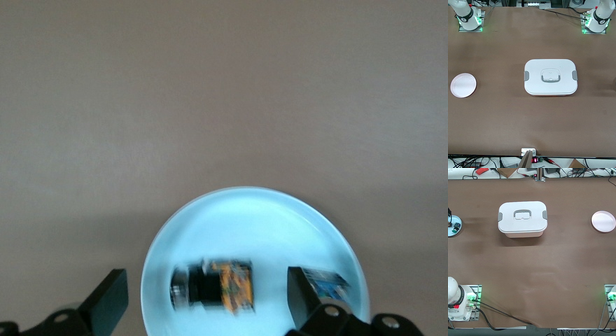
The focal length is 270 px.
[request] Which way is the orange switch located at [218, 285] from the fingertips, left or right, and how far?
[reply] About 0.4 cm to the right, I think.
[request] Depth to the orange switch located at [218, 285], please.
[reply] It's roughly 21.9 cm from the lens.
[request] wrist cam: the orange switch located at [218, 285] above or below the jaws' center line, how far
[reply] Shift 3.5 cm down to line up.
